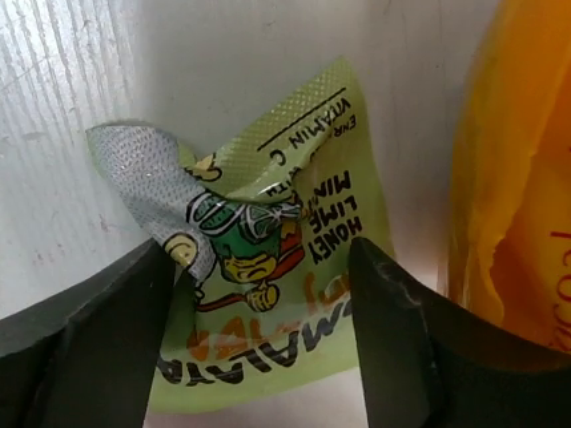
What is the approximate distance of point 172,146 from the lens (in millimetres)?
130

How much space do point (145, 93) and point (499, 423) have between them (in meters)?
0.106

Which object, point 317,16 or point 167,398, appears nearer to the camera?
point 317,16

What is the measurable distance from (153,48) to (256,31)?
25mm

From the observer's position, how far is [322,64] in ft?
0.423

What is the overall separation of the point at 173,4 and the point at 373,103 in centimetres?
5.5

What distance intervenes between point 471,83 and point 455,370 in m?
0.092

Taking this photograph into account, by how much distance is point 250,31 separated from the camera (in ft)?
0.404

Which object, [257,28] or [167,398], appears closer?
[257,28]

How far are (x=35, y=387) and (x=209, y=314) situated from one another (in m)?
0.069

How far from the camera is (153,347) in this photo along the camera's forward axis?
0.418 feet

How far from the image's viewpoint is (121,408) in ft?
0.342

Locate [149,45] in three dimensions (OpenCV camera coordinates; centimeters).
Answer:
(-3.2, -4.0, 12.2)

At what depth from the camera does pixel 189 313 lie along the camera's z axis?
0.138 meters

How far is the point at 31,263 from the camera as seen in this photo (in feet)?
0.483

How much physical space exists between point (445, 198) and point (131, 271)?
91 millimetres

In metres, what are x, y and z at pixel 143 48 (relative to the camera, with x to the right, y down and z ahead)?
(-0.034, -0.040, 0.122)

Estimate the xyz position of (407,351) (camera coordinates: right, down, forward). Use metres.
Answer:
(0.019, 0.022, 0.083)

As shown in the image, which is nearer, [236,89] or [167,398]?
[236,89]

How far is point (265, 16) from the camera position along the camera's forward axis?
0.122 meters

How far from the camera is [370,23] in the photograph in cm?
12.5
